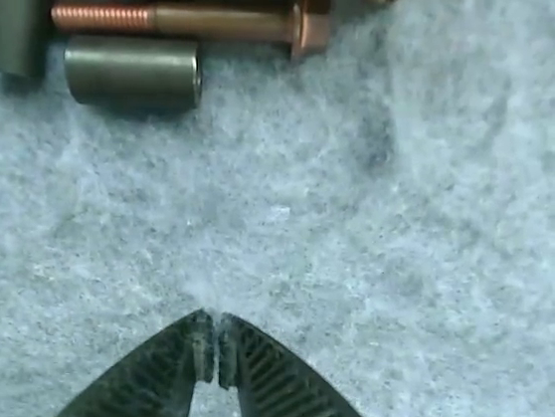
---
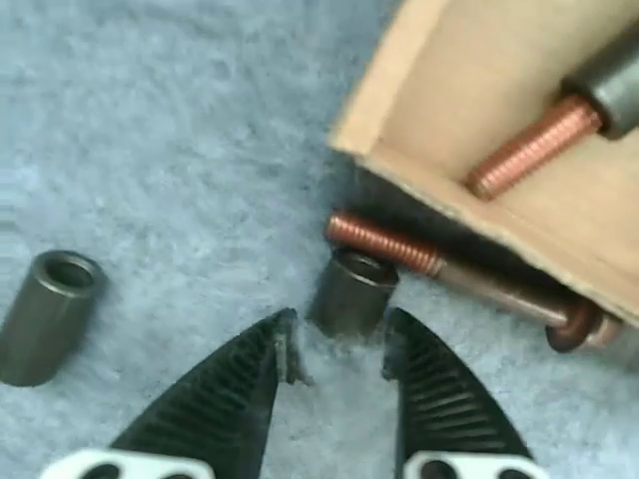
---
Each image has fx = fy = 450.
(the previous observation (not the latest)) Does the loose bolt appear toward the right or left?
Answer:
left
